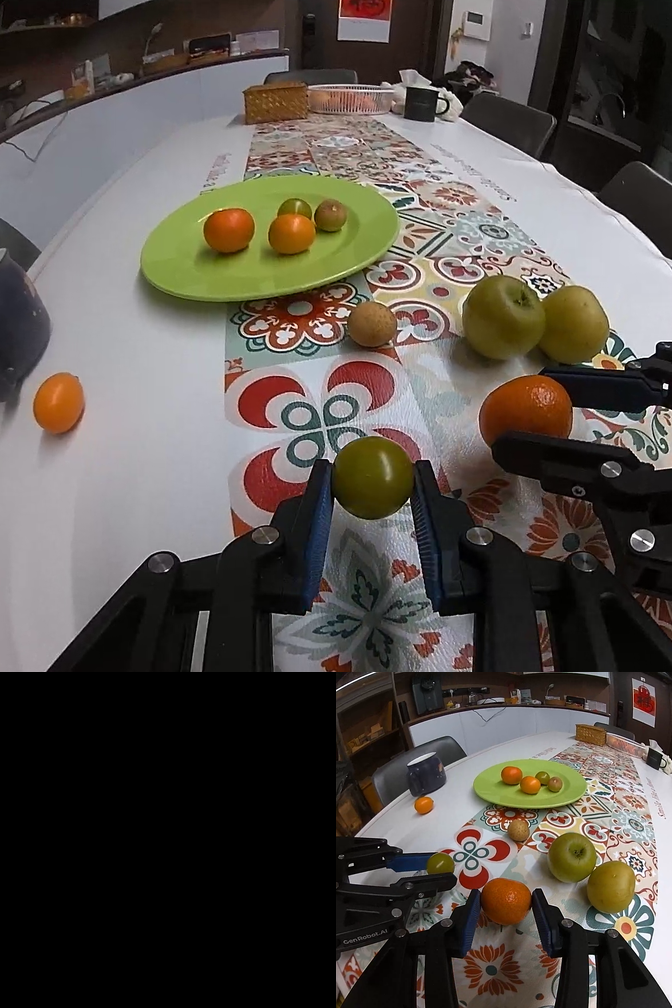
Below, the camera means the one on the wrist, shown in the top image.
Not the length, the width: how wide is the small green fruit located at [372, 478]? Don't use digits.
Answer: Twenty-seven millimetres.
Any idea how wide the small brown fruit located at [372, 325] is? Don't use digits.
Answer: Twenty-eight millimetres.
